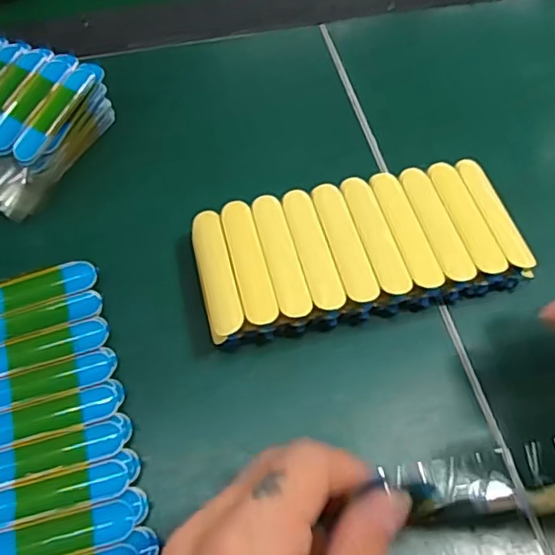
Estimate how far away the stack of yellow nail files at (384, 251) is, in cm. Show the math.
Opposite edges: (199, 285), (515, 222)
True size ≈ 15.8 cm
Size in the image = √((515 − 199)² + (285 − 222)²) = 322 px
Focal length ≈ 580 px
Depth = focal length × true size / size in the image = 580 × 15.8 / 322 = 28.5 cm
